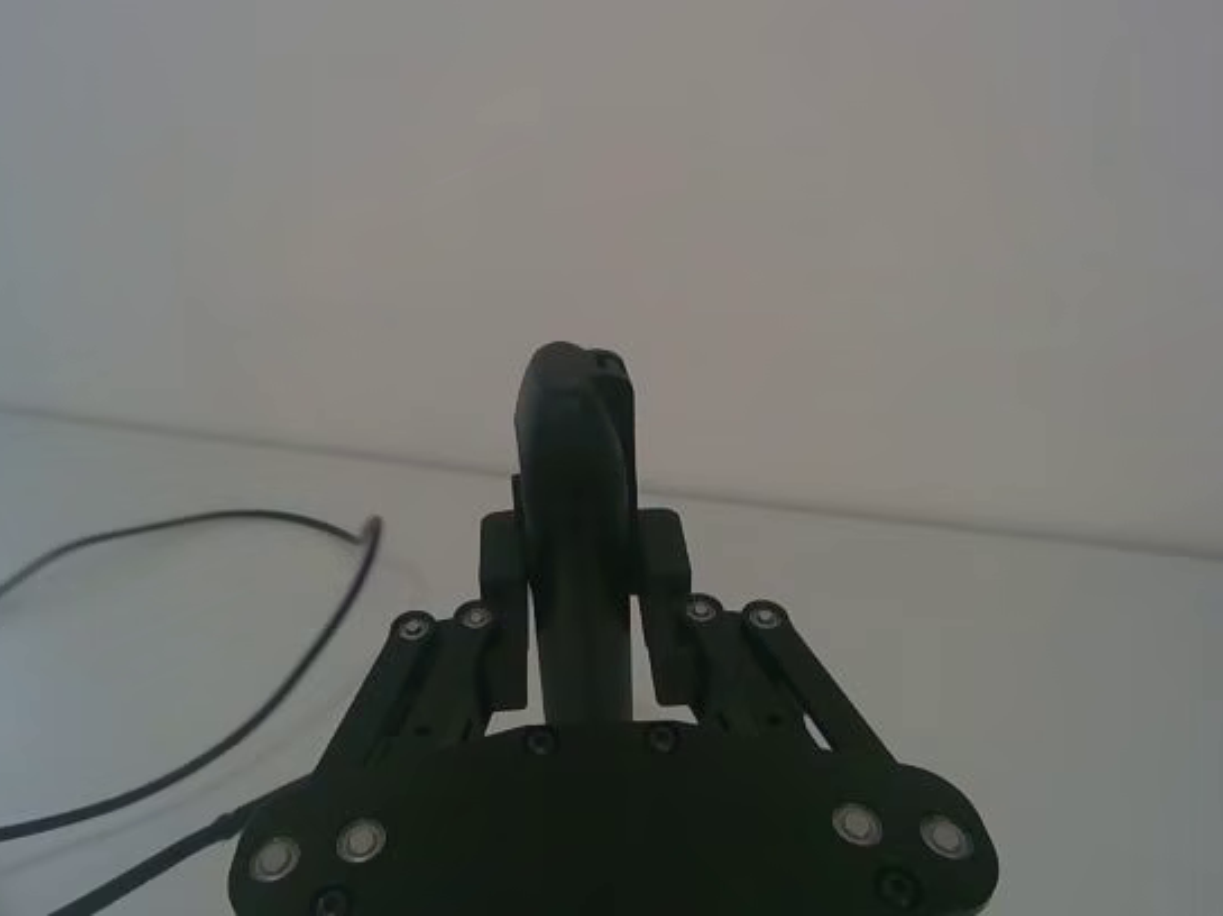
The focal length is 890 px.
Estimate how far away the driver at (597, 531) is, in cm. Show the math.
Physical span ≈ 2.1 cm
Edge pixels: (522, 535), (639, 530)
Apparent span = sqrt((639 - 522)^2 + (535 - 530)^2) = 117 px
Depth = focal length * physical span / apparent span = 890 * 2.1 / 117 = 16.0 cm
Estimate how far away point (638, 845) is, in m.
0.100
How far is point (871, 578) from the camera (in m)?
0.427
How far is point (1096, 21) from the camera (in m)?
0.352
